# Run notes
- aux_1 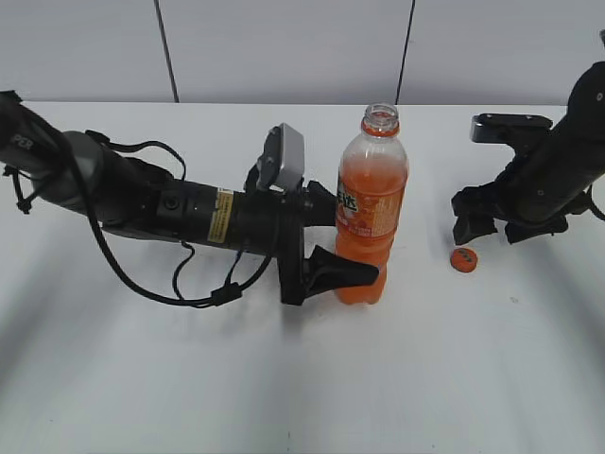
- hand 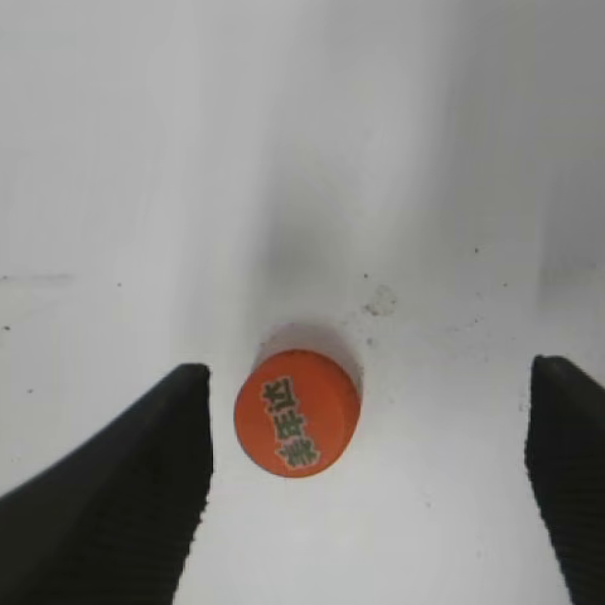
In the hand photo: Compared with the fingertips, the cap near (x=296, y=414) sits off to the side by 1.8 cm left.
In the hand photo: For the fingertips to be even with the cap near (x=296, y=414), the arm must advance 2.5 cm.
